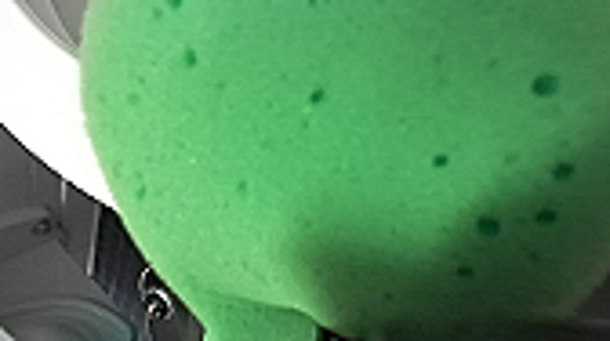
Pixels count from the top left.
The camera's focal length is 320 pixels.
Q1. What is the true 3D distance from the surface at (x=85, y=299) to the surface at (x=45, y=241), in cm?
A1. It's about 21.4cm.

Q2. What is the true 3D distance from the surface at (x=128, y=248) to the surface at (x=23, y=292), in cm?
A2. It's about 25.8cm.

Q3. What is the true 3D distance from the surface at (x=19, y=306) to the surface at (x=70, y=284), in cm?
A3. It's about 10.4cm.

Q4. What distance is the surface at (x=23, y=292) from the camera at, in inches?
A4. Somewhere near 28.3in.

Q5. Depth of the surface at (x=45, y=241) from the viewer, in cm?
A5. I'd estimate 84.3cm.

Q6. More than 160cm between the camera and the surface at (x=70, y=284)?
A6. No

